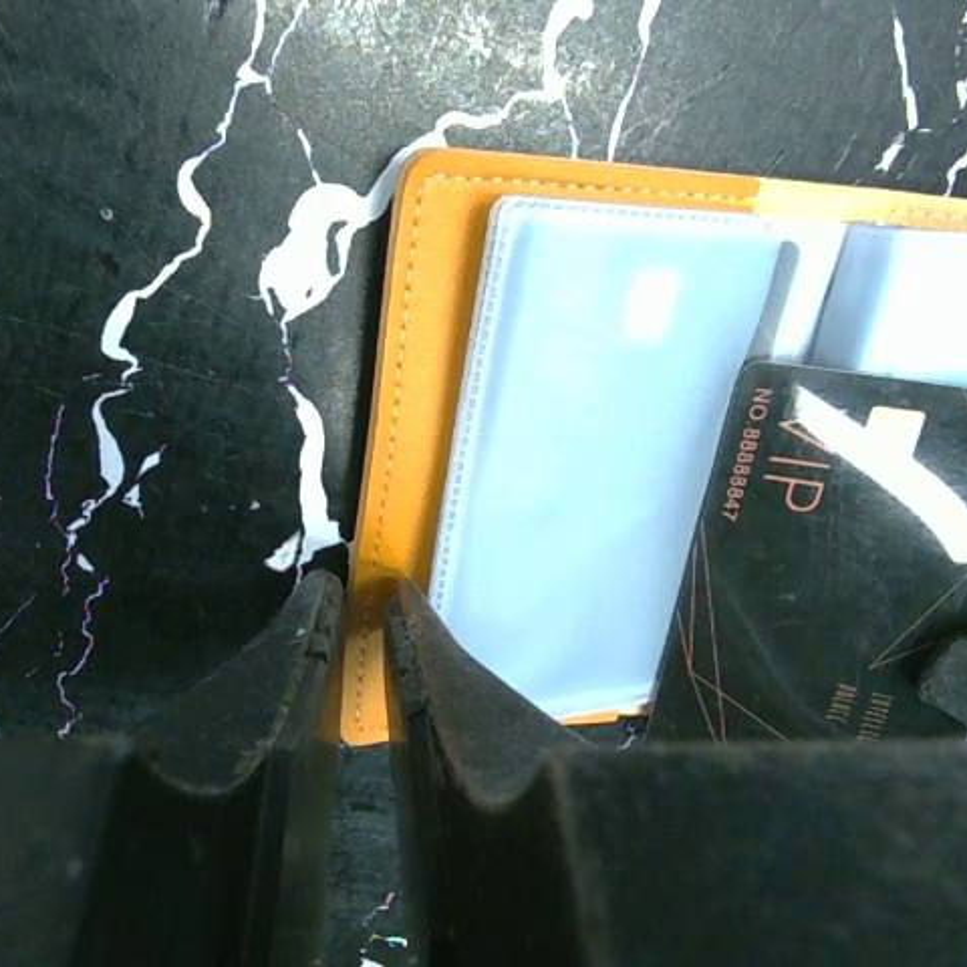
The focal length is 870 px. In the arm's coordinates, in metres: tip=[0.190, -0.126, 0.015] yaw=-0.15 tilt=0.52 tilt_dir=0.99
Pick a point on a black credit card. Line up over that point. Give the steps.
Black credit card: at (883, 478)
Spot straight below the gripper: (359, 595)
Offset right in the image ≈ 0.088 m
Offset up in the image ≈ 0.020 m
Image right, in the arm's axes = (cos(yaw), sin(yaw)) = (cos(-0.15), sin(-0.15)) = (0.989, -0.149)
Image up, in the arm's axes = (-sin(yaw), cos(yaw)) = (0.149, 0.989)
Move = offset right × image right + offset up × image up = 0.088 × (0.989, -0.149) + 0.020 × (0.149, 0.989) = (0.090, 0.007) m
New position = tip + move = (0.190, -0.126) + (0.090, 0.007) = (0.280, -0.119) m
Length of the move = √(0.090² + 0.007²) = 0.090 m
Lined up before the move (within 0.02 m)? 0.090 ≥ 0.02, so no
